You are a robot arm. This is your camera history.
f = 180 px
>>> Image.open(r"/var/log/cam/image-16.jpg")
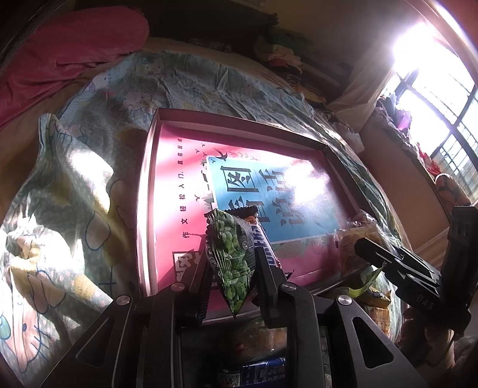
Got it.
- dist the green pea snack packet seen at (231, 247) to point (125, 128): 198 millimetres
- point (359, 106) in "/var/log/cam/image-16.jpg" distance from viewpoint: 1233 millimetres
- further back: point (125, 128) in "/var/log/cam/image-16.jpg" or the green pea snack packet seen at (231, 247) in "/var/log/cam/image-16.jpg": Point (125, 128) in "/var/log/cam/image-16.jpg"
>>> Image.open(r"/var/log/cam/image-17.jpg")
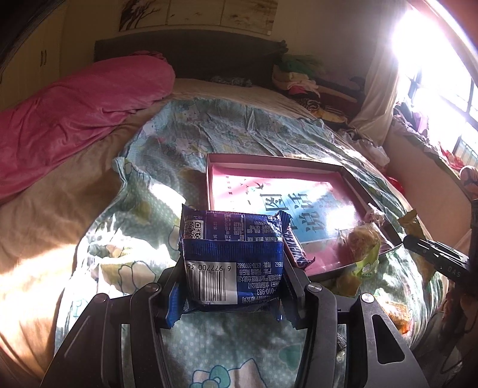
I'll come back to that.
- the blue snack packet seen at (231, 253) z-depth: 89 millimetres
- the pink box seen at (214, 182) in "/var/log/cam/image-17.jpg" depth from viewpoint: 281 millimetres
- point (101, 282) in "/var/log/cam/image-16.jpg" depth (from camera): 90 millimetres
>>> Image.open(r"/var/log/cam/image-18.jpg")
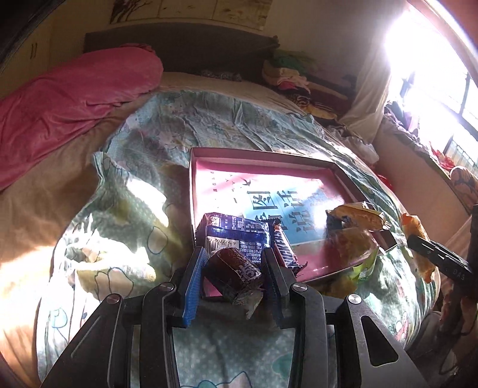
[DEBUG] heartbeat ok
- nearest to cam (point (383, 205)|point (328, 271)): Point (328, 271)
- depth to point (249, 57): 1435 millimetres
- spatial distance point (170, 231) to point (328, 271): 186 millimetres
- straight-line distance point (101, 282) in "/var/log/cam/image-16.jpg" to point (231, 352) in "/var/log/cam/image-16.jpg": 96 millimetres
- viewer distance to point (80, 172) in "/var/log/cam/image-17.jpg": 263 millimetres
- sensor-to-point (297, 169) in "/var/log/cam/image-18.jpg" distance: 340 millimetres
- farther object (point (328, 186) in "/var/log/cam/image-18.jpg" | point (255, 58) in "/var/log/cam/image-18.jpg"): Point (255, 58) in "/var/log/cam/image-18.jpg"
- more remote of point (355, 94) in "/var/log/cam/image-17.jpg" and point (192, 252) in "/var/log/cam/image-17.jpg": Point (355, 94) in "/var/log/cam/image-17.jpg"
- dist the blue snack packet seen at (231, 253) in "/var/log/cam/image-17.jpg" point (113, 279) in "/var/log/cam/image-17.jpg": 146 millimetres
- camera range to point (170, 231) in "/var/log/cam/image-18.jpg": 180 millimetres
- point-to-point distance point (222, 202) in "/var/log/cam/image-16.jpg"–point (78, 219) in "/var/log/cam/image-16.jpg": 134 millimetres
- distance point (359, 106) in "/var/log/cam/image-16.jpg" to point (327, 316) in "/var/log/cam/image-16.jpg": 1874 millimetres
